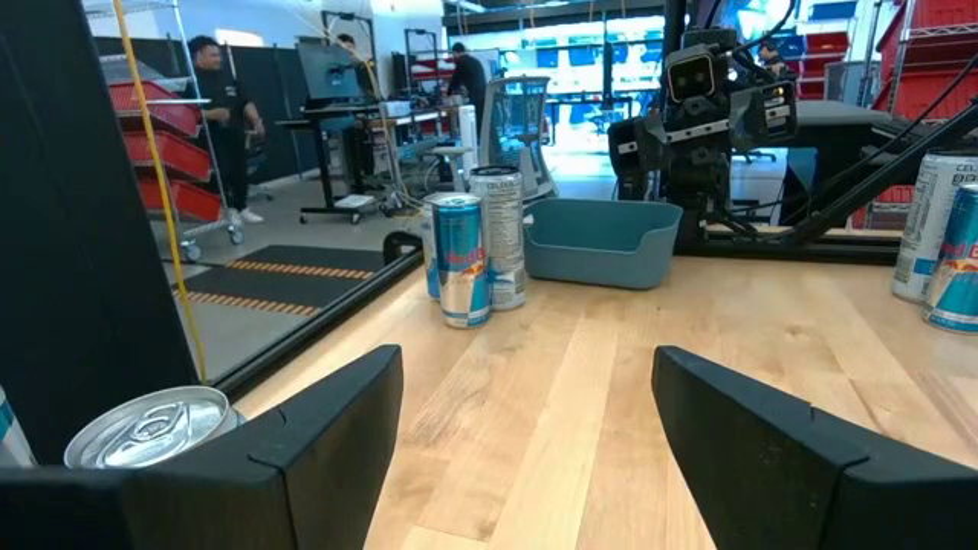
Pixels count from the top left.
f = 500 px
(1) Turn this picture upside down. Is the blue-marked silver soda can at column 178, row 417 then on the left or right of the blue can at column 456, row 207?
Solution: right
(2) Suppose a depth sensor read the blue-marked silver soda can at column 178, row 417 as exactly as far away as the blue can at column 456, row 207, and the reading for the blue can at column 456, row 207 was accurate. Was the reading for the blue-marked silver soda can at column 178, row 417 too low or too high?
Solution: too high
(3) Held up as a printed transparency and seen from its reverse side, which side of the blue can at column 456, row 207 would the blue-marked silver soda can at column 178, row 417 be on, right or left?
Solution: right
